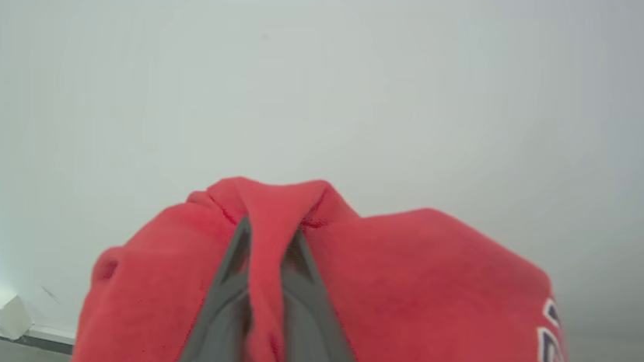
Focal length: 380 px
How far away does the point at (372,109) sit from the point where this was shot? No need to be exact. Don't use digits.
four hundred sixteen millimetres
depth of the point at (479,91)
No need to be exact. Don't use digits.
three hundred ninety-nine millimetres
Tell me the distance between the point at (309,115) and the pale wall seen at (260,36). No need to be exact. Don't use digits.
ninety-seven millimetres
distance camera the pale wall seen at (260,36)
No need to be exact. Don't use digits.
four hundred six millimetres
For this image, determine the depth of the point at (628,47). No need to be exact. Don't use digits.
three hundred seventy-four millimetres
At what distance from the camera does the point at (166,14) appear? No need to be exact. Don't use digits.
four hundred eight millimetres
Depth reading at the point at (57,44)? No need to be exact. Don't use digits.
four hundred thirty-one millimetres
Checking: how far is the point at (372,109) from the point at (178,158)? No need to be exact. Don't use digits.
two hundred forty millimetres
